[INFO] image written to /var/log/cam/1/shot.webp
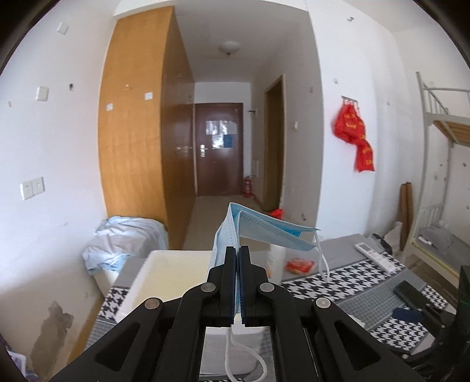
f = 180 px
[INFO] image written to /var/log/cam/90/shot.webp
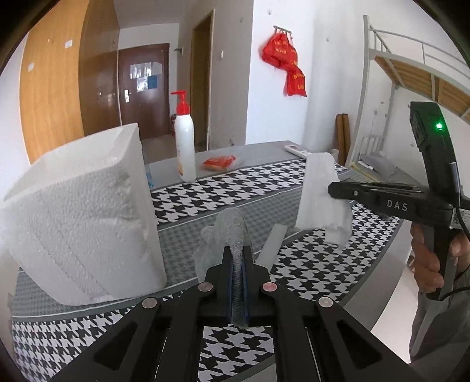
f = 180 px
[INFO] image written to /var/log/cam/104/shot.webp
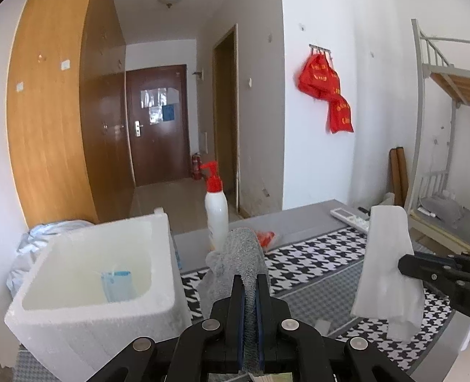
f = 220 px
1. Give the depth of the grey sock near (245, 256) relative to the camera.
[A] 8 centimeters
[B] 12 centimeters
[B] 12 centimeters
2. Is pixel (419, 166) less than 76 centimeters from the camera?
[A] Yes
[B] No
[B] No
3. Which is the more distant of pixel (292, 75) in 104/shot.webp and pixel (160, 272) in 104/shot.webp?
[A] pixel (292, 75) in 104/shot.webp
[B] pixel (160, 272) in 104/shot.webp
[A] pixel (292, 75) in 104/shot.webp
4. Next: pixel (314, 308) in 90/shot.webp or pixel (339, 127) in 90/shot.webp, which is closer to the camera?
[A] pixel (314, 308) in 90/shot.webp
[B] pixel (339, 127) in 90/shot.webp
[A] pixel (314, 308) in 90/shot.webp
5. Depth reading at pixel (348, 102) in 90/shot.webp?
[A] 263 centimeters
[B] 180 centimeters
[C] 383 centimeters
[B] 180 centimeters
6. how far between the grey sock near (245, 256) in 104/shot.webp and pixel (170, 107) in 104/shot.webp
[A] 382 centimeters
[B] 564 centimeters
[A] 382 centimeters
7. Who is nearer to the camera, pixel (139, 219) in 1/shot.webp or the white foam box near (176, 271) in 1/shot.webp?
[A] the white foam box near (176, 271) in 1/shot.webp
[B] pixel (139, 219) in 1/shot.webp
[A] the white foam box near (176, 271) in 1/shot.webp
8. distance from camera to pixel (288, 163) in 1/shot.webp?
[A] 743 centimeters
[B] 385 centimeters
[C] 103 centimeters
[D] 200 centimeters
[D] 200 centimeters
